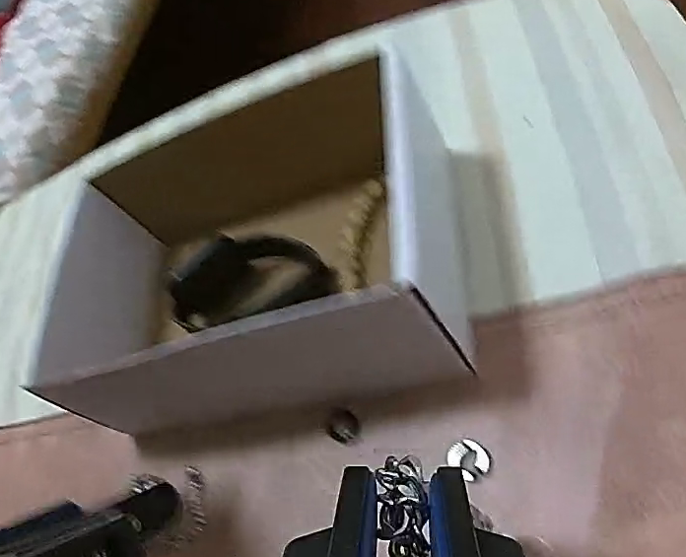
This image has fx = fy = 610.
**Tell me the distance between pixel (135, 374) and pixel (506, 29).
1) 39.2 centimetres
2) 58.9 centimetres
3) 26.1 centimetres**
3

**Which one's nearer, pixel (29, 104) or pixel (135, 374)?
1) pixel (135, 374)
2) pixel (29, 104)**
1

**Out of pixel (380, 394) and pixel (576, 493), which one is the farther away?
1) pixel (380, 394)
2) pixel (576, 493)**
1

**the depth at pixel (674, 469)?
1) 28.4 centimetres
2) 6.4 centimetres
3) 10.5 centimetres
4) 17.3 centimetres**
4

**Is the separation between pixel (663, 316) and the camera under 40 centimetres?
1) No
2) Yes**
2

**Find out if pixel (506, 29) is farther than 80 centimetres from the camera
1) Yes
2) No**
2

